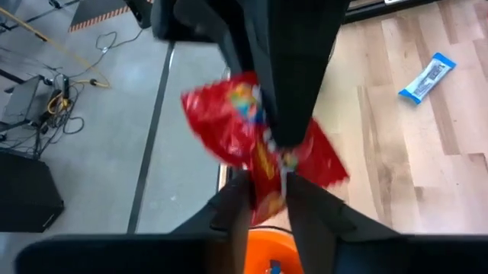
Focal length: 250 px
The side-to-side move that centers the gripper on the red candy packet located at (224, 113) is 1.8 cm to the left.
Moving straight along its axis, the tool tip reaches the level of the orange bucket located at (263, 247) after 14.8 cm.
